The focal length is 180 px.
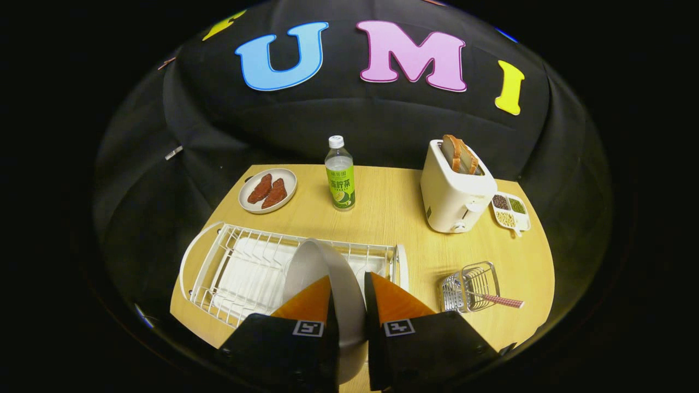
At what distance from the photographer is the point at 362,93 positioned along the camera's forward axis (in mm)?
444

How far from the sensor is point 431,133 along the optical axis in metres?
0.54

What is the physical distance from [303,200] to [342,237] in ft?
0.58

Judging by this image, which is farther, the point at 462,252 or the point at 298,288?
the point at 462,252

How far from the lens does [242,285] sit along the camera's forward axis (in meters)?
0.30

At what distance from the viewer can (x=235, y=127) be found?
0.52 m

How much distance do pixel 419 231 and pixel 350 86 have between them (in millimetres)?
509

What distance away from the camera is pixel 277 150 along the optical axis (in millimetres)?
617

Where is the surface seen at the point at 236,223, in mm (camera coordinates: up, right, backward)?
(-65, -344, -436)

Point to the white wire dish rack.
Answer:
[218,267]

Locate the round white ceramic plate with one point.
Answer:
(349, 296)

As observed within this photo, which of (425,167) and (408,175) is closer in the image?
(425,167)

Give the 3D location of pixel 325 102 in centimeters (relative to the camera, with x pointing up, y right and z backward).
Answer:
(36.3, -9.0, -47.2)

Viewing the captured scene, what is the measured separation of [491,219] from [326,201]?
1.611ft

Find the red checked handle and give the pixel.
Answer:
[499,300]

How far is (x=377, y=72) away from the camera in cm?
38.5

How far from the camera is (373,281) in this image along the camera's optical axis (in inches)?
4.82

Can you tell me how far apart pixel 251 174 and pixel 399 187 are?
1.798ft

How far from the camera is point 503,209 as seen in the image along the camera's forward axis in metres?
0.41

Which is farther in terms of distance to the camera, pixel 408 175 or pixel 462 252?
pixel 408 175

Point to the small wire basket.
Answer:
[471, 286]
